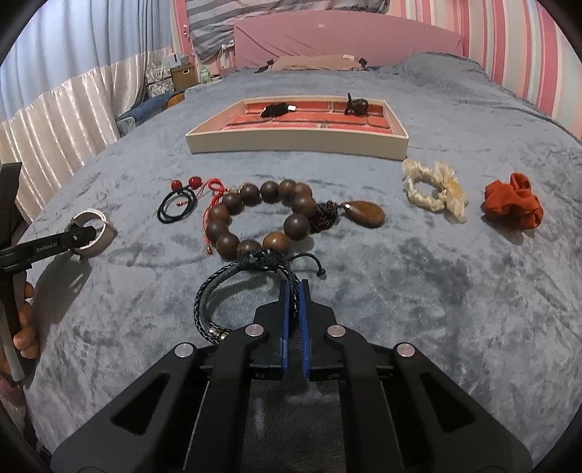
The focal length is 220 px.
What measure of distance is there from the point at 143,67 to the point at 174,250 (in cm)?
226.1

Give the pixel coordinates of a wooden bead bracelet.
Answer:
[255, 218]

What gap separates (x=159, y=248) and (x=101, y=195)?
0.24 meters

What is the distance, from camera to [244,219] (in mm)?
200

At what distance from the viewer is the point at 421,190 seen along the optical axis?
0.719 feet

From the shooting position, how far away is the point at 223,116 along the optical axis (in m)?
0.41

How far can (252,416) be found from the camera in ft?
0.30

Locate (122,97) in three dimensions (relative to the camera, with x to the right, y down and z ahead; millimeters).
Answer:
(-1503, -1195, 1302)

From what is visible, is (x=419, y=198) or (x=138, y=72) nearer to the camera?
(x=419, y=198)

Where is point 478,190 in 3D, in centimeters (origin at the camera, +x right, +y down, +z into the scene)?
(24.0, -5.2, 21.0)

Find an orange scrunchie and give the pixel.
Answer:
[513,200]

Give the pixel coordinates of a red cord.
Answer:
(216, 189)

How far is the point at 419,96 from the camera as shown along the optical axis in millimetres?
622

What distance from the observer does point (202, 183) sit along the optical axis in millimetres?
254

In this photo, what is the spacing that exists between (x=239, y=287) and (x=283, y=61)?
5.945 ft

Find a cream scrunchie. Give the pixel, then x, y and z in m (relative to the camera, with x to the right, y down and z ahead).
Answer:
(433,189), at (0.164, -0.048, 0.219)

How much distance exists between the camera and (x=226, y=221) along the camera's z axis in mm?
191

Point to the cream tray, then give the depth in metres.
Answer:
(291, 146), 0.290 metres

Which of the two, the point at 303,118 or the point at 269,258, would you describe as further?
the point at 303,118

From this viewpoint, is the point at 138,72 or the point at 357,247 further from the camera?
the point at 138,72

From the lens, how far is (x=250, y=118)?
443 millimetres

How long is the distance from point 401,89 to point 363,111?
0.56 metres

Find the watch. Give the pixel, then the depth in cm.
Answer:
[100, 237], 19.1 cm
